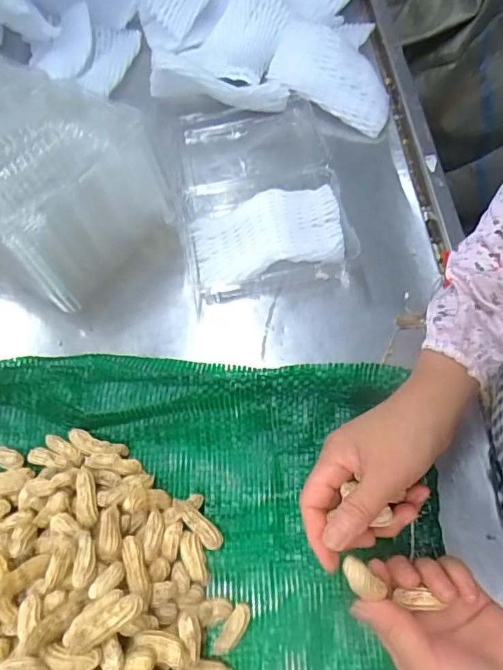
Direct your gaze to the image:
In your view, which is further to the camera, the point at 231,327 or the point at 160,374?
the point at 231,327

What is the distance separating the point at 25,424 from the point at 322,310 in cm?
29.3

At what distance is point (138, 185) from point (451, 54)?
1.990 feet

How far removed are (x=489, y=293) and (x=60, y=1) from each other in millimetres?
654

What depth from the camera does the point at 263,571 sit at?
0.392 meters

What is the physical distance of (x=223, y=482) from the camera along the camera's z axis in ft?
1.392

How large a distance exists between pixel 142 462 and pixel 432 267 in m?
0.343

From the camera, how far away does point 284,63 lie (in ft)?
1.948

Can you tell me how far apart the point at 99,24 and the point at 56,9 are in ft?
0.178

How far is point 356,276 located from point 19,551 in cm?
37.9

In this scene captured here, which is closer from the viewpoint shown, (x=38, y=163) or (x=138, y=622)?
(x=138, y=622)

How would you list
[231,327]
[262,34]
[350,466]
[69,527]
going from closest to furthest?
[350,466] < [69,527] < [231,327] < [262,34]

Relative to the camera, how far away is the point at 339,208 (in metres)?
0.505

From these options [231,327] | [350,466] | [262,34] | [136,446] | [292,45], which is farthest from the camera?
[262,34]

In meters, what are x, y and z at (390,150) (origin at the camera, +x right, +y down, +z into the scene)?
(0.167, -0.221, 0.583)

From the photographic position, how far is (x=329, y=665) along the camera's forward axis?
0.360m

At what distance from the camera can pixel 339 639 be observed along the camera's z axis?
368mm

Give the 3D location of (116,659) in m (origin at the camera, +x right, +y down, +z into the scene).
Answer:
(-0.084, 0.204, 0.321)

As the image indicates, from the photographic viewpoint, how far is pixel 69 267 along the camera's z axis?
45.8cm

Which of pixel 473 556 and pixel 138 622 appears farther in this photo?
pixel 473 556

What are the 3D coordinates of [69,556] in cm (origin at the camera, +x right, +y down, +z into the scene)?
(-12.6, 15.4, 35.7)

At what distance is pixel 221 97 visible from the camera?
59.7 cm

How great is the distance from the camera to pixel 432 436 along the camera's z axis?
310 millimetres
